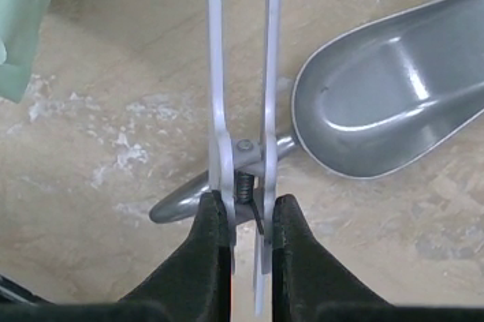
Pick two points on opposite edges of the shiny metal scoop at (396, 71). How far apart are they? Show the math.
True size ~ 7.8 cm
Endpoints: (372, 22), (434, 146)
Size in the image = sqrt((434 - 372)**2 + (146 - 22)**2) = 139 px
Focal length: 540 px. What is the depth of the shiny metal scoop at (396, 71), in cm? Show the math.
Distance from the camera = focal length * true size / size in the image = 540 * 7.8 / 139 = 30.3 cm
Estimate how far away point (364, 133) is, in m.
0.328
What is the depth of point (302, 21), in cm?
31.8
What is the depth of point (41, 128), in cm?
33.4
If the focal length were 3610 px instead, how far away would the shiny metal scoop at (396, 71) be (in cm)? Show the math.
Distance from the camera = focal length * true size / size in the image = 3610 * 7.8 / 139 = 202.6 cm
